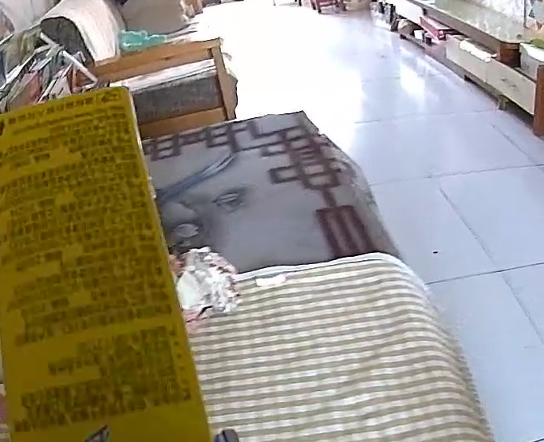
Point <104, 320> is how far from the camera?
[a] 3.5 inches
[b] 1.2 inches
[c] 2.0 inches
[a]
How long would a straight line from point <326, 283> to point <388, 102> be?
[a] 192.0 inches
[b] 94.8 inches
[b]
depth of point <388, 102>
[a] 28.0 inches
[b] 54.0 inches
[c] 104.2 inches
[c]
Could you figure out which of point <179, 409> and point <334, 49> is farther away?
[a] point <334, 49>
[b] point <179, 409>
[a]
